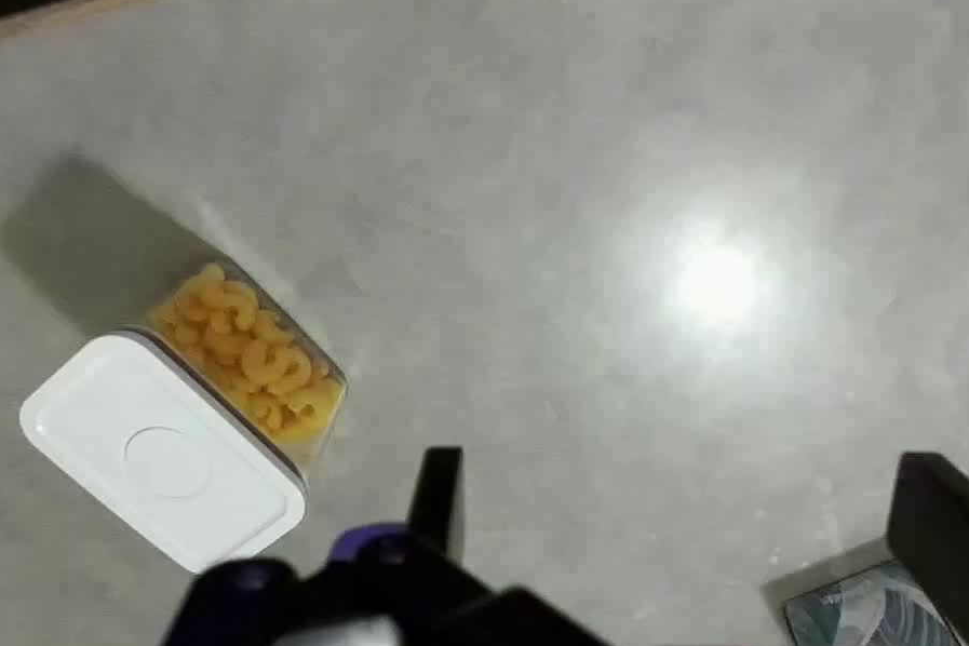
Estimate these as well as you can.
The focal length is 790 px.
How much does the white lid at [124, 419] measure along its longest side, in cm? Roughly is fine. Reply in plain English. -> The real-world length of the white lid at [124, 419] comes to approximately 16 cm.
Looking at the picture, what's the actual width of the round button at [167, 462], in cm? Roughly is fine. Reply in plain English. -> The round button at [167, 462] measures 5 cm across.
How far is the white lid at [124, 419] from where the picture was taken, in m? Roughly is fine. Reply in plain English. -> From where the picture was taken, the white lid at [124, 419] is about 0.46 m away.
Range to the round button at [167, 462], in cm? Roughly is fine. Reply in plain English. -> The range from the camera to the round button at [167, 462] is 48 cm.
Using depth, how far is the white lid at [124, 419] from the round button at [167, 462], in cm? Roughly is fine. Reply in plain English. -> The direct distance between the white lid at [124, 419] and the round button at [167, 462] works out to 4 cm.
